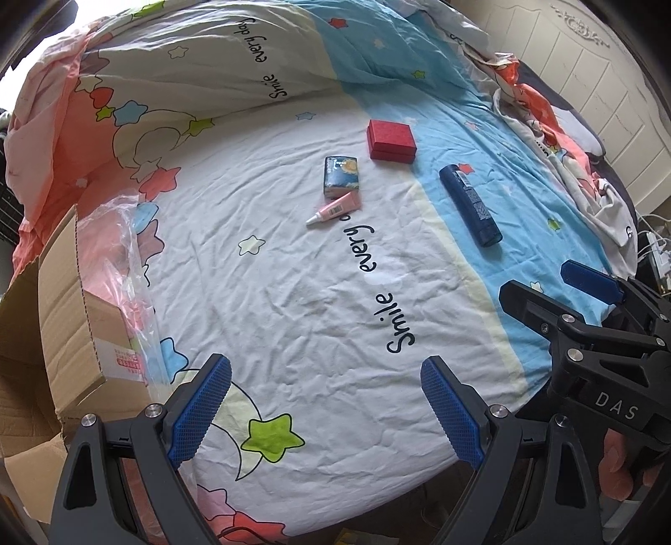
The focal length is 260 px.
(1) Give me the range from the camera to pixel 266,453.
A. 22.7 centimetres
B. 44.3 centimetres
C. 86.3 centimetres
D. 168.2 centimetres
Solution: A
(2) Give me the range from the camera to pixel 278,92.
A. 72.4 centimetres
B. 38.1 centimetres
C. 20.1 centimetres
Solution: B
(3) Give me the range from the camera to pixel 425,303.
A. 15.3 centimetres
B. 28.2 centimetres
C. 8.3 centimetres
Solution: B
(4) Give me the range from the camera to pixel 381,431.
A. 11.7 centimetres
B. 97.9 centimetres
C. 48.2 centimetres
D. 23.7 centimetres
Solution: D
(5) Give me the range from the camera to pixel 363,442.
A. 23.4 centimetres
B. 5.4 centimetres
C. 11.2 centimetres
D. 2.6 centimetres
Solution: A
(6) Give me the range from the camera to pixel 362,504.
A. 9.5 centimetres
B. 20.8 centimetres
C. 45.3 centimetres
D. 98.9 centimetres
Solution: B
